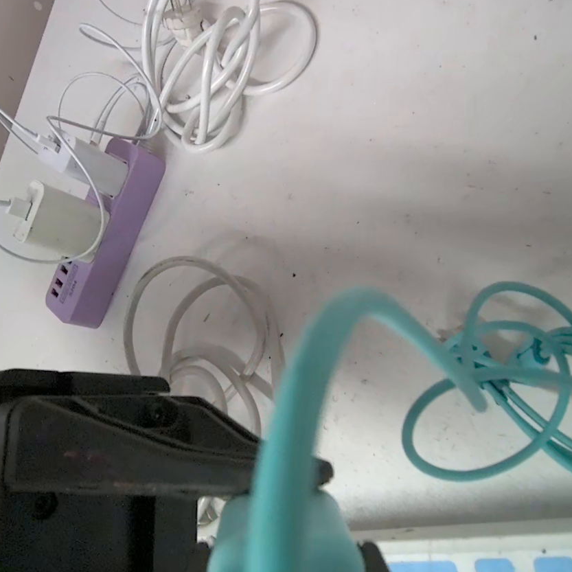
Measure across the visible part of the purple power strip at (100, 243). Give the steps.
Physical size ≈ 15.5 cm
Edge pixels: (68, 322), (140, 148)
Size in the image = sqrt((140 - 68)^2 + (322 - 148)^2) = 188 px
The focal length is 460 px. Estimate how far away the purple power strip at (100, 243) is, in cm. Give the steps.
Depth = focal length * physical size / size in the image = 460 * 15.5 / 188 = 37.9 cm
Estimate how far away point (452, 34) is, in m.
0.285
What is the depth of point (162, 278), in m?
0.392
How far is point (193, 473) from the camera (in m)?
0.108
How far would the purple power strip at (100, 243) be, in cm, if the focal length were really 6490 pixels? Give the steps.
Depth = focal length * physical size / size in the image = 6490 * 15.5 / 188 = 535.1 cm
